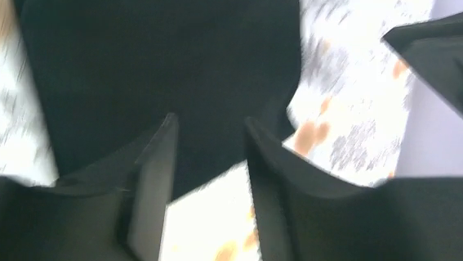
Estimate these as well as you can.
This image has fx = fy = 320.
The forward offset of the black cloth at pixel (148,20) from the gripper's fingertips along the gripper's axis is 10 cm.
